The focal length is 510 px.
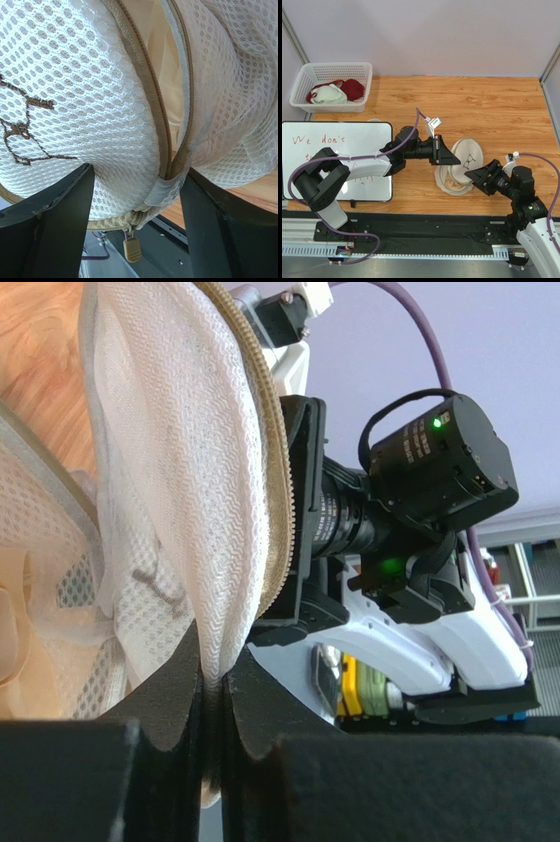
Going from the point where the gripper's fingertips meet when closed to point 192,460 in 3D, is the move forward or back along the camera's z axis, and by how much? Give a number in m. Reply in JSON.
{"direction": "back", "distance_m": 0.048}

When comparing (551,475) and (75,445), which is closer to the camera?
(75,445)

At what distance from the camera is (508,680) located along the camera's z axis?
0.49 m

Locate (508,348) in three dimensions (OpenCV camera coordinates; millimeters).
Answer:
(253, -239, 601)

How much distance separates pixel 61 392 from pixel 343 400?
16.51 inches

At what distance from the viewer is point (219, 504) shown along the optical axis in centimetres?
10.0

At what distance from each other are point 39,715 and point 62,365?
0.823 ft

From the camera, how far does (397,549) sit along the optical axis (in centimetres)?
33.7

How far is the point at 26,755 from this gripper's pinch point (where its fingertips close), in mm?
118

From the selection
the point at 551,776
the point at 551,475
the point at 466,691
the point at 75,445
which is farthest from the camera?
the point at 551,475

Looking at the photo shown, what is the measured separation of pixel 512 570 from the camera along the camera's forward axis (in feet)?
14.92

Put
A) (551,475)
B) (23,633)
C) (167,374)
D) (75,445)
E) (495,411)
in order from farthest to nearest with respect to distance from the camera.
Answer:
(551,475)
(495,411)
(75,445)
(23,633)
(167,374)

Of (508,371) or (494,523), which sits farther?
(494,523)

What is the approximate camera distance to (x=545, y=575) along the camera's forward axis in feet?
14.71

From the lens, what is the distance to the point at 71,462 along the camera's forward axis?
13.68 inches

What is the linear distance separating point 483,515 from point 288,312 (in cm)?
16.1

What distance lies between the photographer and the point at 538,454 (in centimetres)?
68.8

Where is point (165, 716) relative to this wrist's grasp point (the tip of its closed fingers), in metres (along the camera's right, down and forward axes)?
(0.002, 0.004, -0.070)

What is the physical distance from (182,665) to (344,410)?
634mm

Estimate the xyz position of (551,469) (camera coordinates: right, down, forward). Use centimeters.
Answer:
(34.6, -11.9, 69.9)

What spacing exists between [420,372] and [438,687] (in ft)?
1.24

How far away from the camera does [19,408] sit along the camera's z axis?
1.001 feet

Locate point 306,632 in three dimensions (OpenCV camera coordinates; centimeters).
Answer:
(1.9, 5.5, 40.3)

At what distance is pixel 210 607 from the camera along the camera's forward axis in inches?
3.99

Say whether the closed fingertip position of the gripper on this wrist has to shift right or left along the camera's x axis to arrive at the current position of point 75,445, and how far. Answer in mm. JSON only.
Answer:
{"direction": "left", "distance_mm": 130}

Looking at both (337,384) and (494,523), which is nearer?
(337,384)

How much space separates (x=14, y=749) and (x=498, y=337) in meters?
0.67
